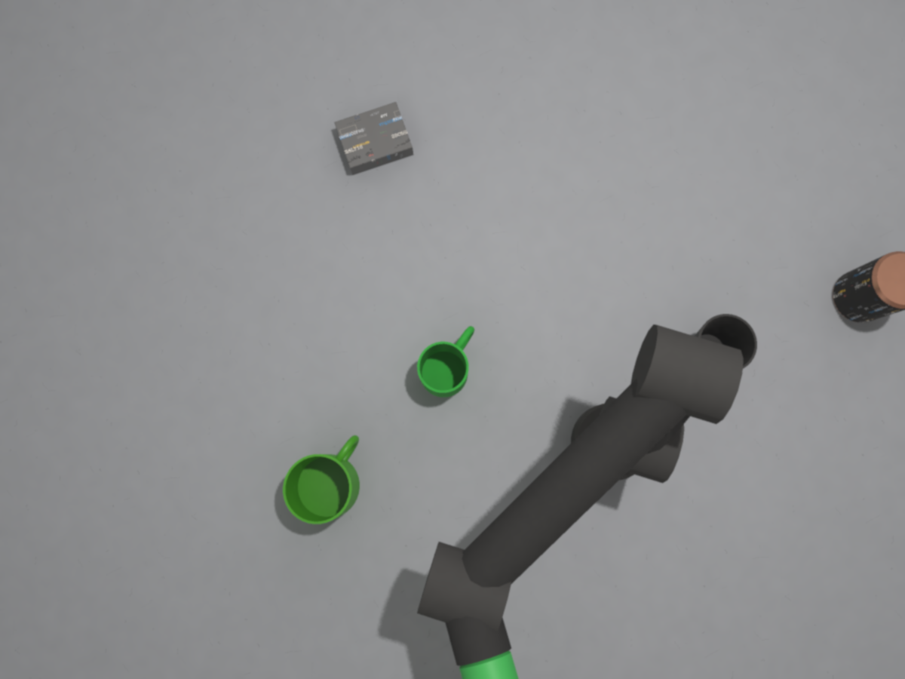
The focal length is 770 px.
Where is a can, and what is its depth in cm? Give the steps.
Pixel: (872, 289)
Endpoints: (865, 264), (882, 317)
Apparent size = sqrt((882 - 865)^2 + (317 - 264)^2) = 56 px
True size ≈ 7.3 cm
Distance from the camera = focal length * true size / apparent size = 770 * 7.3 / 56 = 100.4 cm
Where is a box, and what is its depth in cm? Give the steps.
Pixel: (374, 138)
Endpoints: (343, 148), (405, 127)
Apparent size = sqrt((405 - 343)^2 + (148 - 127)^2) = 65 px
True size ≈ 9.2 cm
Distance from the camera = focal length * true size / apparent size = 770 * 9.2 / 65 = 109.0 cm
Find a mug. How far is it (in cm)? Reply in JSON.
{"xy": [445, 366], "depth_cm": 105.1}
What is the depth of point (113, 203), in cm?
109.2
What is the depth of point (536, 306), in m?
1.068
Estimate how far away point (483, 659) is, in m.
0.772
